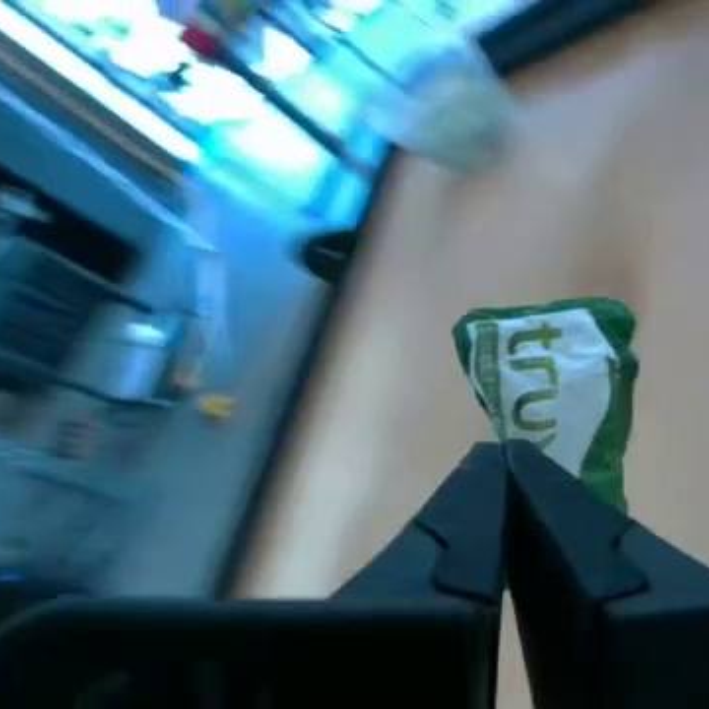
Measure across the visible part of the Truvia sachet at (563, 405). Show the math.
True span ≈ 2.8 cm
Endpoints: (481, 405), (631, 405)
Apparent span = 631 − 481 = 150 px
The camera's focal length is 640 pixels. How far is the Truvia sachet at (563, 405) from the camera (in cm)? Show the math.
Depth = focal length × true span / apparent span = 640 × 2.8 / 150 = 11.9 cm
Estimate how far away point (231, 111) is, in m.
3.763
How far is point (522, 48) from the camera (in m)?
0.540
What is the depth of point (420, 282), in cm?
50.7
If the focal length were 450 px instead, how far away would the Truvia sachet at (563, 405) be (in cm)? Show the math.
Depth = focal length × true span / apparent span = 450 × 2.8 / 150 = 8.4 cm
